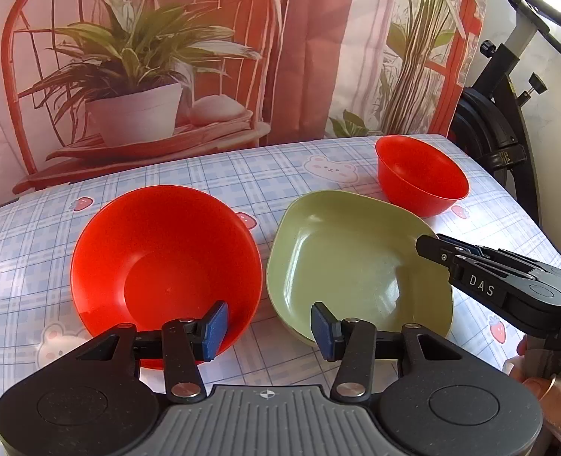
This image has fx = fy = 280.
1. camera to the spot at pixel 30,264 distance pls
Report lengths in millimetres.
193 millimetres
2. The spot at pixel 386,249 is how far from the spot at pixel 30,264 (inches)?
13.2 inches
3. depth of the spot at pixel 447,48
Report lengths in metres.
0.434 metres
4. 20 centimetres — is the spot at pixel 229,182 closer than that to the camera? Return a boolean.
false
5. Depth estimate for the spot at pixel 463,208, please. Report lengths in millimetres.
318 millimetres
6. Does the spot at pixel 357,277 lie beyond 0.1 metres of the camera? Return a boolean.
true
